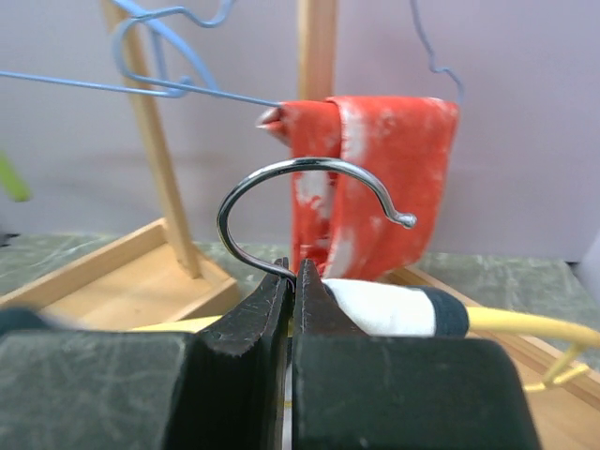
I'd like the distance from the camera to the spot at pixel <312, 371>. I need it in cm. 3.1 cm
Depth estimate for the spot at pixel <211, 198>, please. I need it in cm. 69.3 cm
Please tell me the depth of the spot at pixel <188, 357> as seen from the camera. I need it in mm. 33 mm
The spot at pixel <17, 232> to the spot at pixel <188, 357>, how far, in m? 0.965 m
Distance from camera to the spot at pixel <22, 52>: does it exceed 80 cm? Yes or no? No
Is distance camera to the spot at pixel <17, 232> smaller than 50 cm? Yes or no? No
